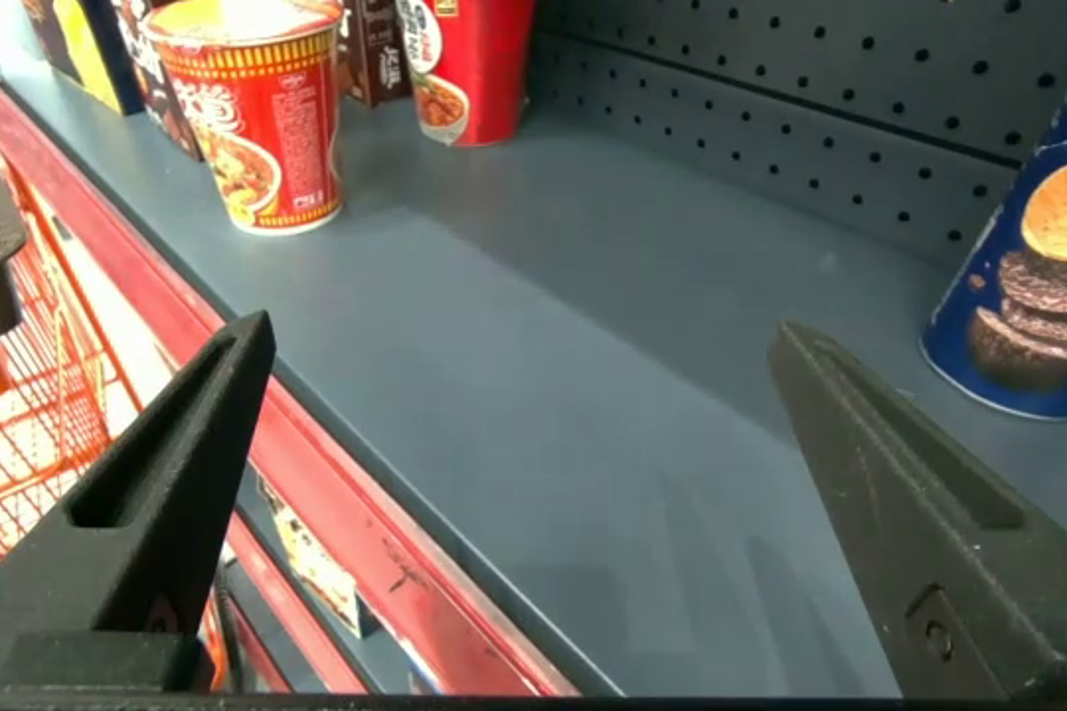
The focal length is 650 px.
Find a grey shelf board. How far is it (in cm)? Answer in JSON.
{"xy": [532, 305], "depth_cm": 34.5}
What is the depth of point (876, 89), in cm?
32.8
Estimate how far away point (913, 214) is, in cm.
33.9
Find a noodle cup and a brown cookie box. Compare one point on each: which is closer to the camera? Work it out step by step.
Noodle cup: pixel (467, 36), depth ≈ 41.8 cm
Brown cookie box: pixel (370, 62), depth ≈ 50.7 cm
Compare the depths: 41.8 < 50.7
Answer: noodle cup
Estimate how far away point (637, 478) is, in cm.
26.4
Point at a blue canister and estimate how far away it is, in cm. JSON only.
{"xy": [1020, 332], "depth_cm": 25.5}
